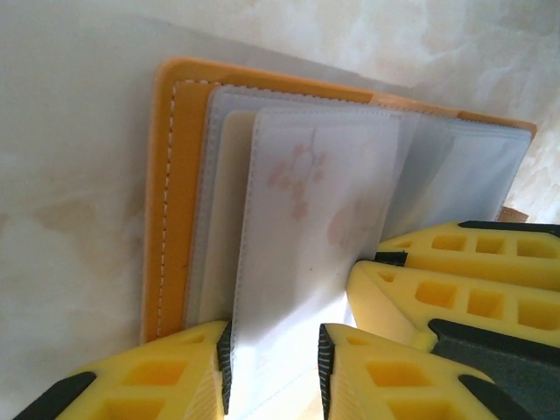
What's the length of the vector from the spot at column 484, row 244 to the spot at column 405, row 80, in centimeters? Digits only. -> 6.0
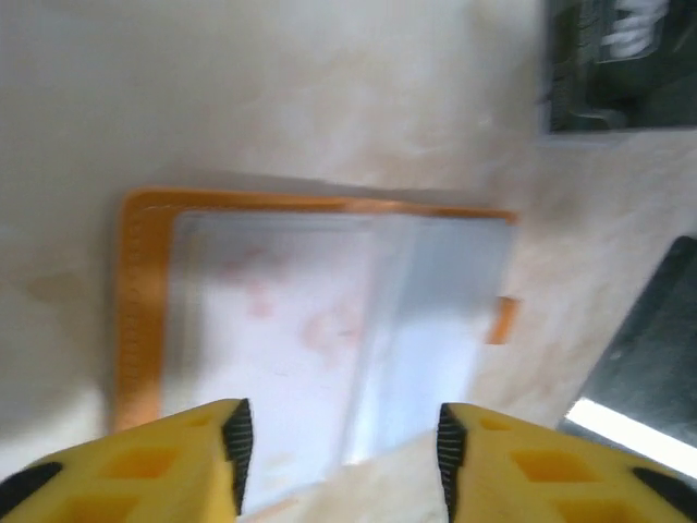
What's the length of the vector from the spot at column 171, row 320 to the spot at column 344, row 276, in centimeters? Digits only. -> 4.9
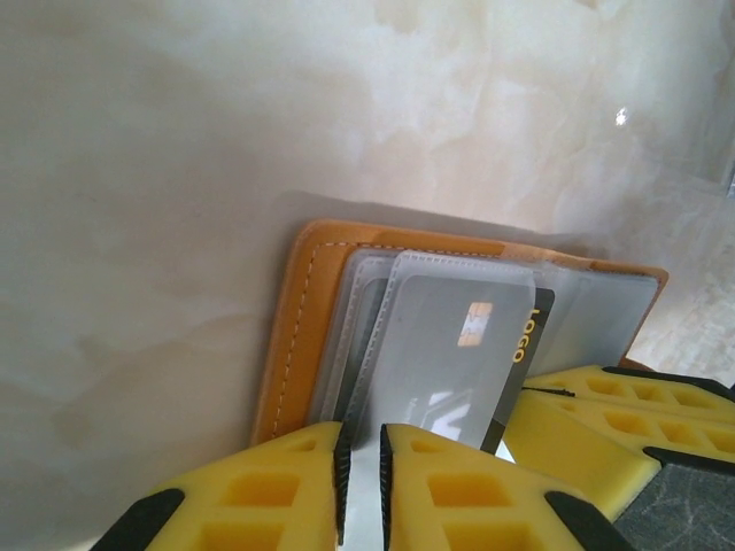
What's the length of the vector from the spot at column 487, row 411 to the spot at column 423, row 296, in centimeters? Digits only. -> 4.7
